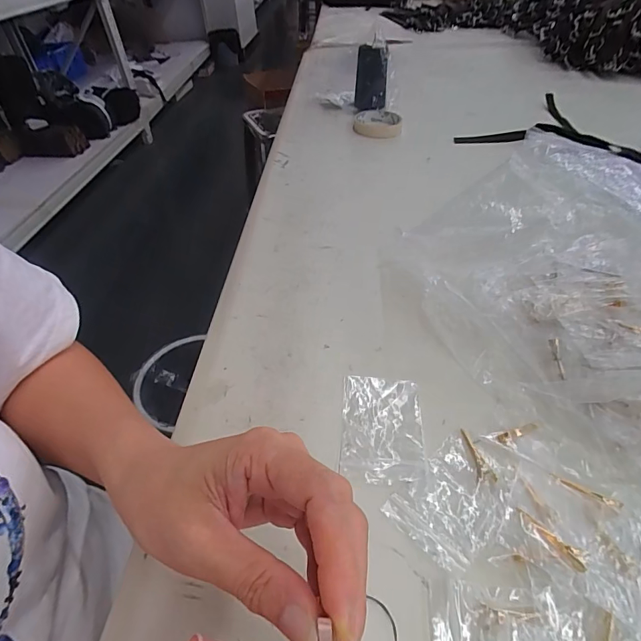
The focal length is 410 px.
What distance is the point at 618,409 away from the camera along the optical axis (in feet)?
1.017

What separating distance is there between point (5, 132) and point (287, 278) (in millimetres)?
2572

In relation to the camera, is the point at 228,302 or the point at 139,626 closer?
the point at 139,626

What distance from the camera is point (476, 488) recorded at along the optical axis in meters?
0.276

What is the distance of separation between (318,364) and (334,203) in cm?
27.9

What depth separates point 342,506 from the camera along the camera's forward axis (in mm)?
150

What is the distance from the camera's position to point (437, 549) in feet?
0.819

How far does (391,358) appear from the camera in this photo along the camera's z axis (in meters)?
0.359

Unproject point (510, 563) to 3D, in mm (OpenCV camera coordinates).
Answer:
(112, 144, 240)

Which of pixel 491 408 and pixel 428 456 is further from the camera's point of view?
pixel 491 408

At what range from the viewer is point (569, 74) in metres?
1.011

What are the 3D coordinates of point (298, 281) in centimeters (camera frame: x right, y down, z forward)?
(-2.3, -4.2, 43.8)

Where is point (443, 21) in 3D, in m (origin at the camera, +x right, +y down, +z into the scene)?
(0.429, -1.042, 1.410)

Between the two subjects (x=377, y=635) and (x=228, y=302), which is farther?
(x=228, y=302)

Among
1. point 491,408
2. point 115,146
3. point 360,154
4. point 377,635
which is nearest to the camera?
point 377,635

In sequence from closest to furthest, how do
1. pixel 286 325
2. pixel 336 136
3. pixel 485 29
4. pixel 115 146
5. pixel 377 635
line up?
pixel 377 635
pixel 286 325
pixel 336 136
pixel 485 29
pixel 115 146

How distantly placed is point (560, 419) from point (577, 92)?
0.980 m

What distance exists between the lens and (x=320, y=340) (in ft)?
1.232

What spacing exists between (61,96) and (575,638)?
298.2 cm

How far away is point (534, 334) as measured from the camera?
365 millimetres

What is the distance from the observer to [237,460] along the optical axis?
17.5 cm

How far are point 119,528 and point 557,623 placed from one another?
1.090ft

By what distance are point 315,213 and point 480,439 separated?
349mm
